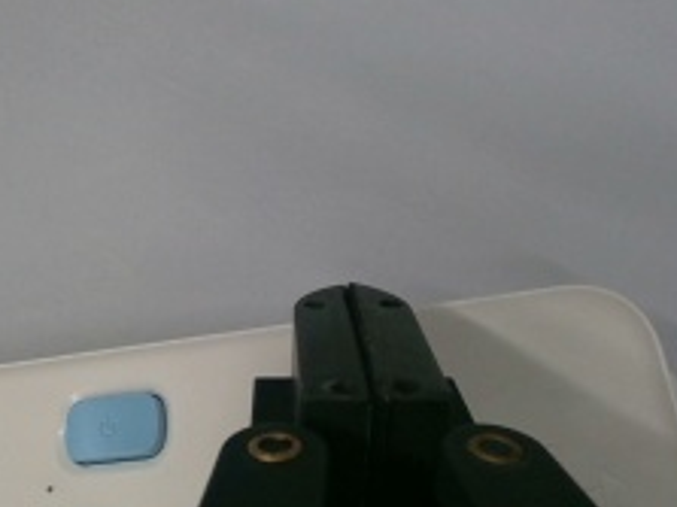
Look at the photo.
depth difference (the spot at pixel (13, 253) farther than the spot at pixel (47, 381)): 5 cm.
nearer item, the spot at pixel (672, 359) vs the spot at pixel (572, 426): The spot at pixel (572, 426).
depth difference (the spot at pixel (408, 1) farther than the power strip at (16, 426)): 6 cm.
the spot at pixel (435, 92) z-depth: 16 cm.
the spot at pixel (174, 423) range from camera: 11 cm.
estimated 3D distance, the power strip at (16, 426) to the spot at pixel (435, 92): 12 cm.
